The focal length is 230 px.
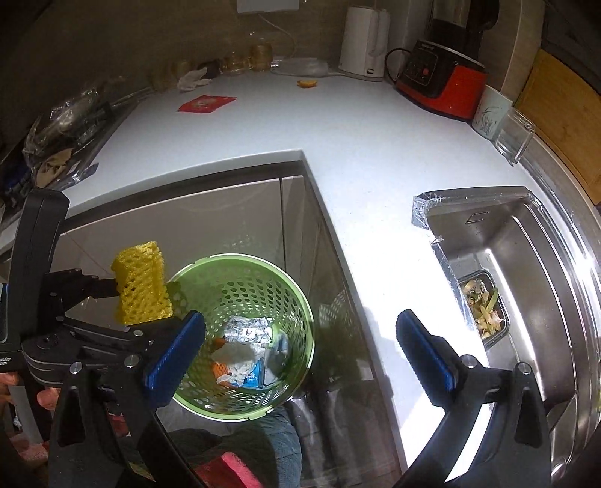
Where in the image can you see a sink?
(526, 263)

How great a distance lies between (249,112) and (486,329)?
0.641 metres

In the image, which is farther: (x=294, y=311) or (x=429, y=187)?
(x=294, y=311)

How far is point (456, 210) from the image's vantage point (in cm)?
26.7

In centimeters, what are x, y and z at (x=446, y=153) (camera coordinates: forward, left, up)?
(31.8, -25.5, 16.2)

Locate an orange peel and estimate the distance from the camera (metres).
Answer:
(306, 83), 0.446 metres

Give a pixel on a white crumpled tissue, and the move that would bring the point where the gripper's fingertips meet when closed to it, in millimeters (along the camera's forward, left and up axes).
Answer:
(192, 79), offset (357, 312, 524)

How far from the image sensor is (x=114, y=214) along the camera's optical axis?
300 mm

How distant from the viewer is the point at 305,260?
490mm

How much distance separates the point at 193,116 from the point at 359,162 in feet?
1.112

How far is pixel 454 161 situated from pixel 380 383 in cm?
35.8

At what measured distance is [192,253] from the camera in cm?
43.6

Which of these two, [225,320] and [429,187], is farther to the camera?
[225,320]

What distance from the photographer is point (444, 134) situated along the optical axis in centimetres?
36.5

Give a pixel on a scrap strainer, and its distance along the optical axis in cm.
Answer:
[485,308], 36.9 cm

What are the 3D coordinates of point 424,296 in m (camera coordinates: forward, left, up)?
(0.179, -0.109, -0.043)

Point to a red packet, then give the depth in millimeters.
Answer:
[207,103], 397 millimeters

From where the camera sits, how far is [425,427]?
0.116m

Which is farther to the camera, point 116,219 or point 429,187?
point 116,219

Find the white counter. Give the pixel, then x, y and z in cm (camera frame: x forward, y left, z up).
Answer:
(338, 143), at (30.4, -5.6, 14.9)

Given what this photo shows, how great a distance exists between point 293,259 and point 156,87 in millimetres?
707

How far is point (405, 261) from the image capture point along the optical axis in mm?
199

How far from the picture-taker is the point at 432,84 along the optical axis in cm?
38.0
